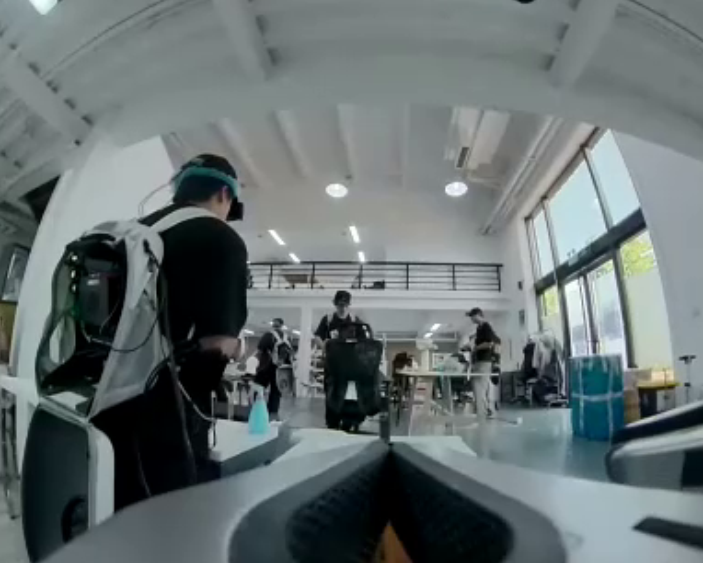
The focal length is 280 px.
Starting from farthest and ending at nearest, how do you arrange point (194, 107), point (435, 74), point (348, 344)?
1. point (348, 344)
2. point (194, 107)
3. point (435, 74)

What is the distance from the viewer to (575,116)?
4.547 ft

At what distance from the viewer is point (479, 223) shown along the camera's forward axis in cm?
630.2

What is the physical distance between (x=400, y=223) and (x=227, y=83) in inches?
207.43

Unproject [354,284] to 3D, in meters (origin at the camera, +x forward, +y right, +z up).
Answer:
(6.536, 0.061, -0.063)

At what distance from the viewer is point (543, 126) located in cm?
386.1

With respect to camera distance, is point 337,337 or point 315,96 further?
point 337,337

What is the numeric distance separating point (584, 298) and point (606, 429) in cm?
269.7

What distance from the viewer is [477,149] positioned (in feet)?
16.859

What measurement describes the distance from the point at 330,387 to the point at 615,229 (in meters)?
4.413

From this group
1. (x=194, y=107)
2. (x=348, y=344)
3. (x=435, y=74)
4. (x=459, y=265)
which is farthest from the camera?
(x=459, y=265)

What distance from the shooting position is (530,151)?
173.34 inches

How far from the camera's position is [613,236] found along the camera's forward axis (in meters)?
3.013

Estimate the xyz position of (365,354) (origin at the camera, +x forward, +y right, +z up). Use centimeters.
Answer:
(236.3, 11.4, -63.4)

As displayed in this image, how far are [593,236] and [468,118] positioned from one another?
3.037m

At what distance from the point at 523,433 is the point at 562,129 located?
16.287 feet

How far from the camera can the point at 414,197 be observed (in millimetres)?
6543

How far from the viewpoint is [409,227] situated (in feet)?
21.295

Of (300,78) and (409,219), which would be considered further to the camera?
(409,219)

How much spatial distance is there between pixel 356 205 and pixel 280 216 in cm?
191.0

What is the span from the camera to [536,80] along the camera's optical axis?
53.80 inches

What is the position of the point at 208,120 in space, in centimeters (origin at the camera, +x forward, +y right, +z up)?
(179.4, -103.9, 115.9)

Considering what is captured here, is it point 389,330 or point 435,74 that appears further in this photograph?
point 389,330
